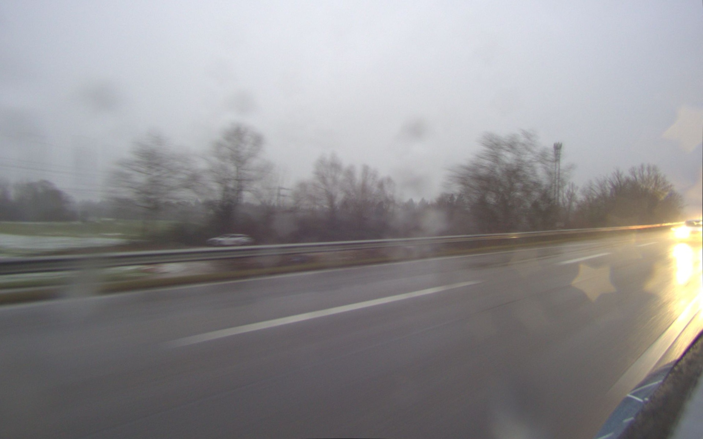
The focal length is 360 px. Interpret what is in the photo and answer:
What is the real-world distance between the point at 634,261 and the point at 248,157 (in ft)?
154

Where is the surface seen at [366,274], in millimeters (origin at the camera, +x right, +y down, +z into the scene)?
(537, 1528, 9827)

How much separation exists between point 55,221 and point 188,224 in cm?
1564

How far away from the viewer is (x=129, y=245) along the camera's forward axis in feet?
128

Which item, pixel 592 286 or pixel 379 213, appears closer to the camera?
pixel 592 286

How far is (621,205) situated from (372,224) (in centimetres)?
3869

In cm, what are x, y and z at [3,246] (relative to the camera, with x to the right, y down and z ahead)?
(-3601, 311, 3807)

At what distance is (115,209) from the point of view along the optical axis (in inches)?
1418

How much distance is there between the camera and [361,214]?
2744 inches

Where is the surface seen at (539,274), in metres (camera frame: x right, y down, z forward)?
(5.07, 1.51, 9.55)

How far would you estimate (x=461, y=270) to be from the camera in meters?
10.3

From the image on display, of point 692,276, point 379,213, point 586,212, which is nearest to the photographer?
point 692,276

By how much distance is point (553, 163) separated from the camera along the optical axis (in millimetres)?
31003

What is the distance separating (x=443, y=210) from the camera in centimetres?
3178

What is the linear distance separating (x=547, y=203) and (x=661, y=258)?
1963 centimetres

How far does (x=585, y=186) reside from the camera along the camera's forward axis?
1946 inches

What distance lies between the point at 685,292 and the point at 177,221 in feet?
163

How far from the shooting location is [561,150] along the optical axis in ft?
102

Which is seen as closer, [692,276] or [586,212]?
[692,276]

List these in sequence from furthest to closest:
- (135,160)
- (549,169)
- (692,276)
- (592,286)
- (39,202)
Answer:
1. (135,160)
2. (549,169)
3. (39,202)
4. (692,276)
5. (592,286)

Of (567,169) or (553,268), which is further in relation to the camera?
(567,169)

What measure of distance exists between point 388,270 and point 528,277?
11.8ft

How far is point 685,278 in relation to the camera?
8953 mm
